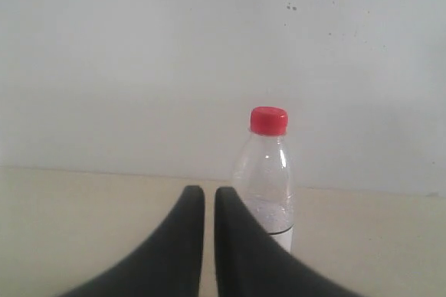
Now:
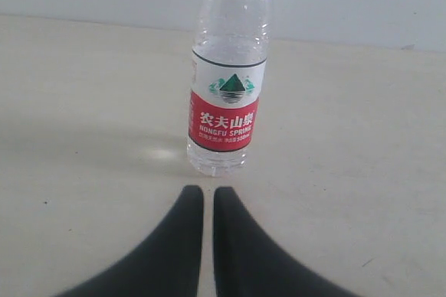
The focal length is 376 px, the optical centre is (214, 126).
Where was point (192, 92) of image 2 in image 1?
hidden
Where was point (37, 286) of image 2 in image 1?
out of view
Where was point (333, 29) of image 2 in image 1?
[355, 177]
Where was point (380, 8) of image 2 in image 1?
[397, 158]
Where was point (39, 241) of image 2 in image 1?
out of view
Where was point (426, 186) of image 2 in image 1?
out of view
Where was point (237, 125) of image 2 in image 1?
hidden
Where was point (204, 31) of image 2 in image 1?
hidden
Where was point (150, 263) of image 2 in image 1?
on the gripper
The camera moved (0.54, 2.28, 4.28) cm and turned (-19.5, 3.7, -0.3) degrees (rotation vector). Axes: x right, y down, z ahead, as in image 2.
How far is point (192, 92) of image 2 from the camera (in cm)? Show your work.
In image 1: hidden, so can't triangulate
Estimated depth: about 33.8 cm
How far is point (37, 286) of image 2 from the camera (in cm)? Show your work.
In image 1: out of view, so can't triangulate
Estimated depth: about 26.9 cm
